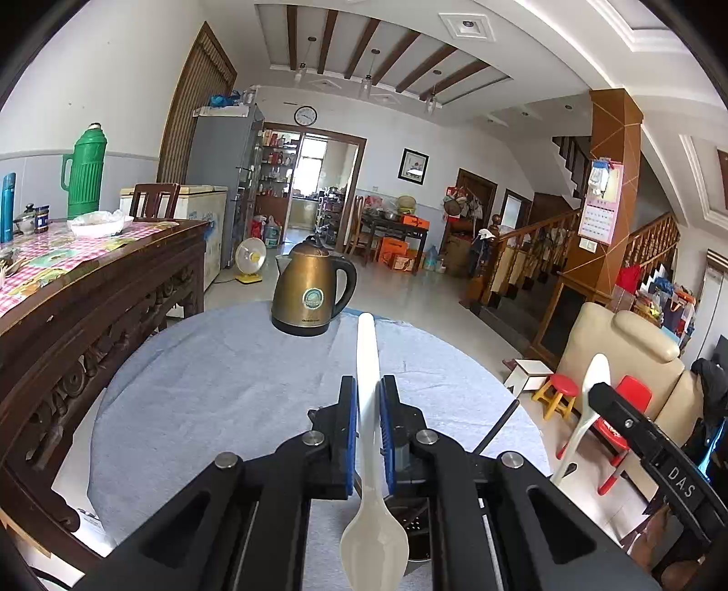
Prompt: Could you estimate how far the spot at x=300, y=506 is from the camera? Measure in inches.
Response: 2 inches

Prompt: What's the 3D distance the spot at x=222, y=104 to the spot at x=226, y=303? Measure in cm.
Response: 201 centimeters

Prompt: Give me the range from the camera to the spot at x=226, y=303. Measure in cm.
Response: 201 centimeters

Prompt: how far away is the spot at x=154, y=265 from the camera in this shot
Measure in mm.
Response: 494 millimeters

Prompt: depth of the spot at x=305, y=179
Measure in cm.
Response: 423 centimeters

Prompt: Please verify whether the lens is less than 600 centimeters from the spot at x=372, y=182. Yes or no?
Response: yes

